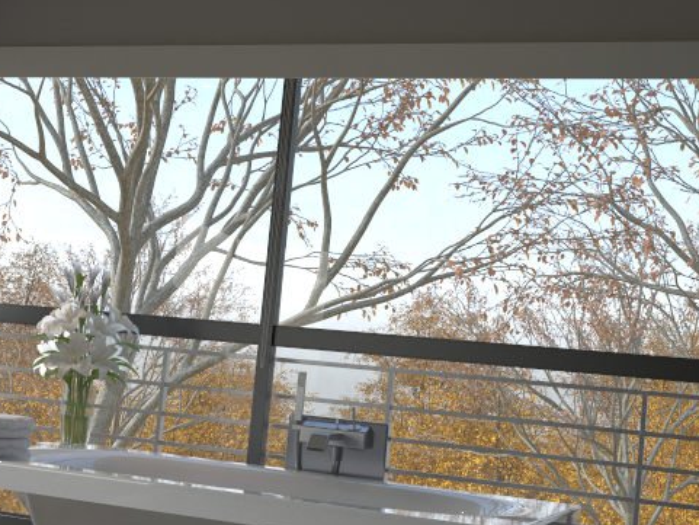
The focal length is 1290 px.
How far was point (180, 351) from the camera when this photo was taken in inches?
369

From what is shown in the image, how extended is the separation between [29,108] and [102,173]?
36.6 inches

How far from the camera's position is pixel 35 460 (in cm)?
445

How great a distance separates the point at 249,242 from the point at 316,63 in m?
2.14

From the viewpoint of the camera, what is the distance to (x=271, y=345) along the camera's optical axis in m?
5.63

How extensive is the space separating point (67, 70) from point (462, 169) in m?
2.39

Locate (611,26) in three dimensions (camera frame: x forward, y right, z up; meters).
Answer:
(5.37, 1.06, 0.96)

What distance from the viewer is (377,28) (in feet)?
18.6

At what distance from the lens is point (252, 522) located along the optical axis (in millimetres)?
3567

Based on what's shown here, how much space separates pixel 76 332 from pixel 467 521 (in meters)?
2.36

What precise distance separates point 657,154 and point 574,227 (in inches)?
23.8

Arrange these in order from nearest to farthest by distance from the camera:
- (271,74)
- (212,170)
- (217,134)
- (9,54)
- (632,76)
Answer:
(632,76) → (271,74) → (9,54) → (217,134) → (212,170)

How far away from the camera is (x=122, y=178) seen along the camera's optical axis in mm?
16979

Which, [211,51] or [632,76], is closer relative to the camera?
[632,76]

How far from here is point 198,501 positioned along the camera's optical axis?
11.9 feet

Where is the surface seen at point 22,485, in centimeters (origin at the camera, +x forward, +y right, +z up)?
(379, -98, -67)

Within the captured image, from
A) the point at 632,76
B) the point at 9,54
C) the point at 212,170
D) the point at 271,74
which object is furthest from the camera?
the point at 212,170

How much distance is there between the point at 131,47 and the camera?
5.99m

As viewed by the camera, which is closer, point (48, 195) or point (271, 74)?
point (271, 74)

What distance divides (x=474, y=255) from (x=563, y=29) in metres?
1.96

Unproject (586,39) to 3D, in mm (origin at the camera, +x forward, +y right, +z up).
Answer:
(5395, 961, 908)

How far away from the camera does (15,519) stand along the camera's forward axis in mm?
5912
